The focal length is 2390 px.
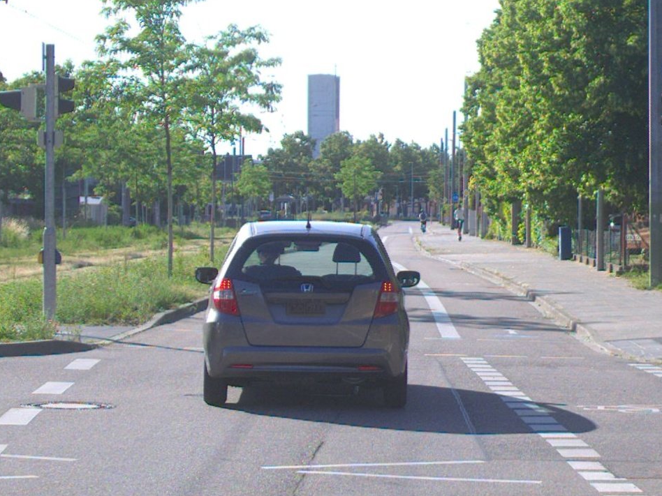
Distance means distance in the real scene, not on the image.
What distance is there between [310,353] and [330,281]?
1.87ft

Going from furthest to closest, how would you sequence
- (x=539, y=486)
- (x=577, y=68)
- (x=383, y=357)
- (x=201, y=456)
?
(x=577, y=68) → (x=383, y=357) → (x=201, y=456) → (x=539, y=486)

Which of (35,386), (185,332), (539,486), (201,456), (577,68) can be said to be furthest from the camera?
(577,68)

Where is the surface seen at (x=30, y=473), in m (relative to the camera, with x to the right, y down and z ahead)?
(-1.82, 1.36, 14.56)

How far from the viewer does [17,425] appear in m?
17.9

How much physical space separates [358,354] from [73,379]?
206 inches

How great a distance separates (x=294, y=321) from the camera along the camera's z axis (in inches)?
724

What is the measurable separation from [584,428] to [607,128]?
125ft

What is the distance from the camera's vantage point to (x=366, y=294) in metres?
18.4

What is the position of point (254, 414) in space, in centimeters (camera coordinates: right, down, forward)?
(-61, 131, 1903)

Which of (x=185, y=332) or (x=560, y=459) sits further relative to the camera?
(x=185, y=332)

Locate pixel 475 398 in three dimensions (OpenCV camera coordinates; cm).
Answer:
(129, 133, 2126)

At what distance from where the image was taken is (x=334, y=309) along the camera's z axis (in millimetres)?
18469

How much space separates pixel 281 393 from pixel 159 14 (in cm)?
2570

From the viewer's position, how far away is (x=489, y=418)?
19.2 metres

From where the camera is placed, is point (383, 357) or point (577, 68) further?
point (577, 68)

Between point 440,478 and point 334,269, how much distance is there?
4.12m

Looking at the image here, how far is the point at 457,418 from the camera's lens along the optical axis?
1919 centimetres

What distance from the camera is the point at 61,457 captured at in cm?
1556

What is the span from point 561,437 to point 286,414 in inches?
105

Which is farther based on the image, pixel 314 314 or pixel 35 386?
pixel 35 386

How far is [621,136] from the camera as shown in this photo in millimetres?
55963

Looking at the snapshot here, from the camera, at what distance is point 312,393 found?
18654mm
